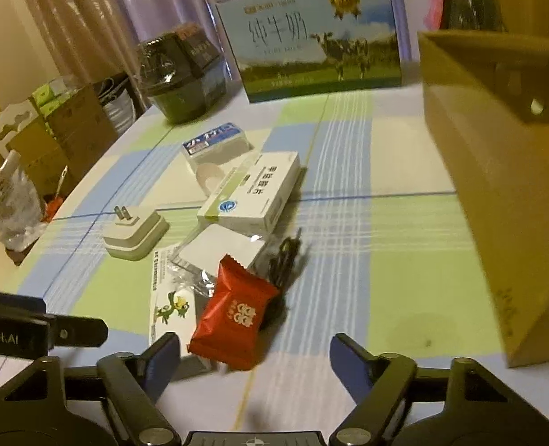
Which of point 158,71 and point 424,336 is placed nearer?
point 424,336

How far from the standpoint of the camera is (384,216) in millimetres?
306

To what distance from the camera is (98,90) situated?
1.400 m

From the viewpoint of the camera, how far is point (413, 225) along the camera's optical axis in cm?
28.9

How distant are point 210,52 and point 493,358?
25.65 inches

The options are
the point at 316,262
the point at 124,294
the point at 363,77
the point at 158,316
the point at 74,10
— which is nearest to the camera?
the point at 158,316

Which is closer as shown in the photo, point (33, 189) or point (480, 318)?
point (480, 318)

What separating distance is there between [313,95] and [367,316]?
1.442 ft

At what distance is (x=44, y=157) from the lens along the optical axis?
1.052 meters

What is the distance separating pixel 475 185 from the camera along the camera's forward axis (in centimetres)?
23.7

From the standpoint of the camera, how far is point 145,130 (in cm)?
65.0

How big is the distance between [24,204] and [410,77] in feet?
4.096

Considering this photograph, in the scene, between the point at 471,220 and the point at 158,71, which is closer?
the point at 471,220

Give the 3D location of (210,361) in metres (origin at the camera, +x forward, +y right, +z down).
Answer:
(0.228, -0.046, 0.100)

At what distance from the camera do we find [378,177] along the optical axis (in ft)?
1.151

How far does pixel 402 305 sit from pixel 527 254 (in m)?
0.106

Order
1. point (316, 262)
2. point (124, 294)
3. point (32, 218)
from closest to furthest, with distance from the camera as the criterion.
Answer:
point (316, 262) < point (124, 294) < point (32, 218)

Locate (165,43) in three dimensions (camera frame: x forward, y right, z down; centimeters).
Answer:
(50.7, -18.3, -31.7)

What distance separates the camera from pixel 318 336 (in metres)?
0.230

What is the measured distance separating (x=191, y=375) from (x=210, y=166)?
0.853 feet

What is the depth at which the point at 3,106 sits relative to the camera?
132.7 centimetres

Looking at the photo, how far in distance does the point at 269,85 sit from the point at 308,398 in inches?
20.19

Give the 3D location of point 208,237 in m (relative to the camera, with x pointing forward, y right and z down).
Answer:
(0.284, -0.056, 0.012)
